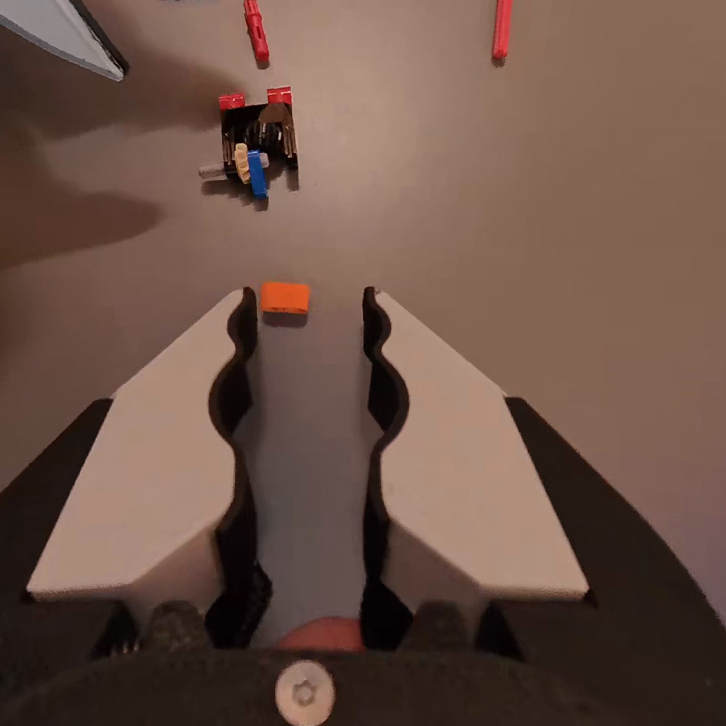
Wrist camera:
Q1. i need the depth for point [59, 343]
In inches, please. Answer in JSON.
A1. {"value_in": 6.2}

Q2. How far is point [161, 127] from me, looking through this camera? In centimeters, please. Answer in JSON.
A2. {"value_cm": 17.0}

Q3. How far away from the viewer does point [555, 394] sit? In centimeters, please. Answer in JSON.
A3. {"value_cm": 16.6}

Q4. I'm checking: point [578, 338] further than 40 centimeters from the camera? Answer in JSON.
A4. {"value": false}

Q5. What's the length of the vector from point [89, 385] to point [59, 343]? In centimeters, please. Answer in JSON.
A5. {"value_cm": 1.8}

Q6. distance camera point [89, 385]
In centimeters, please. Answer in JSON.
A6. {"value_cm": 15.6}

